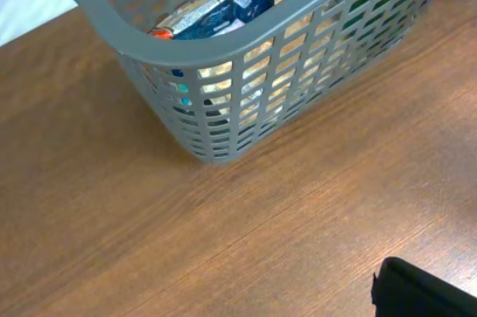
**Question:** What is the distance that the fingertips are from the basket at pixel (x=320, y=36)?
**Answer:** 10.6 inches

